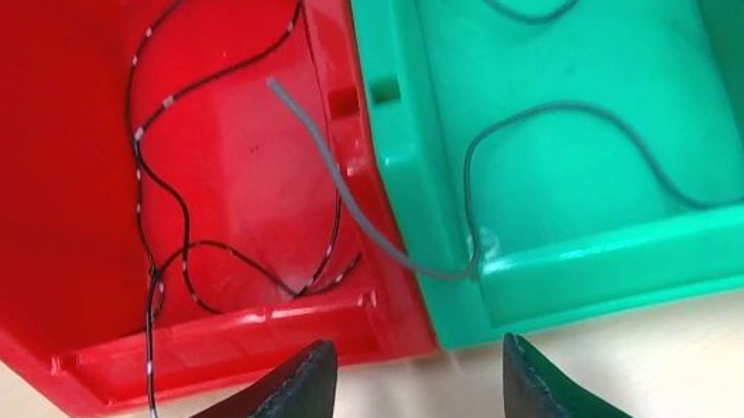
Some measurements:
The lateral correction needed for the red bin at (x=67, y=148) is to the left.
